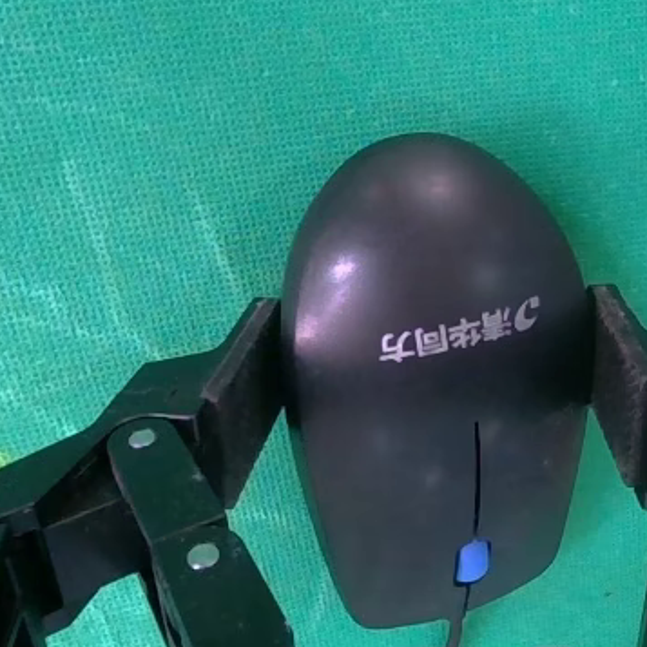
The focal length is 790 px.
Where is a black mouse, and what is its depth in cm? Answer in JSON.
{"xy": [428, 397], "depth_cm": 13.4}
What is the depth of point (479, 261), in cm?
13.1
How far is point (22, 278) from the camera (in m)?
0.136
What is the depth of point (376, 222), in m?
0.129
